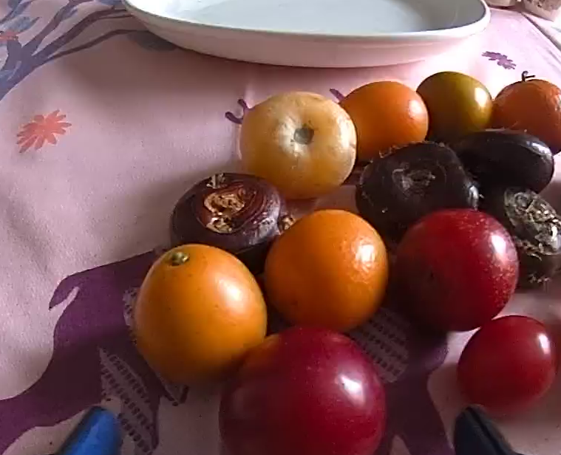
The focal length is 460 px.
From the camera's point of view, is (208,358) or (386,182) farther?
(386,182)

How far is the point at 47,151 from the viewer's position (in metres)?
0.20

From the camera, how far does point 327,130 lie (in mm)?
164

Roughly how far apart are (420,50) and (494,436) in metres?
0.20

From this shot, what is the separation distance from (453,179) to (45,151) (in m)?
0.18

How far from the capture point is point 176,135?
207 millimetres

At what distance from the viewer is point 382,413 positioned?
9.7 cm

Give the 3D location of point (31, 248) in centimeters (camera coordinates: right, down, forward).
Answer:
(-9.8, 0.6, 16.1)

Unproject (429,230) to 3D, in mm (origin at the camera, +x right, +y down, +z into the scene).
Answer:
(43, 0, 129)

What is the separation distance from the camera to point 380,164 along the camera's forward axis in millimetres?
167

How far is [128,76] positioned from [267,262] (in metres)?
0.18

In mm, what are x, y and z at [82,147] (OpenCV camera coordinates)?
(-95, -41, 203)

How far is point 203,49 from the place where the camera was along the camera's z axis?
0.776 feet

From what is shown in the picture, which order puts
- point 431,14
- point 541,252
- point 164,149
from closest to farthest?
point 541,252 → point 164,149 → point 431,14

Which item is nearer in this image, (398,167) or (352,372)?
(352,372)

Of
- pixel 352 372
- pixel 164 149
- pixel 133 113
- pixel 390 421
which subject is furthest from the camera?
pixel 133 113

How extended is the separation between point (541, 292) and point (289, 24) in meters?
0.23

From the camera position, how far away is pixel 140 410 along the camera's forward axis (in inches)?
4.71

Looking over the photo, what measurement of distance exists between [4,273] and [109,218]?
0.05 meters

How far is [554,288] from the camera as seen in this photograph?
0.15 m

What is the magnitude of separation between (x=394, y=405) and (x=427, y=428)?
0.040 ft

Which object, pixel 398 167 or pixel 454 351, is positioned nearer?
pixel 454 351

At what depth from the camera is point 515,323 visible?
11.5cm
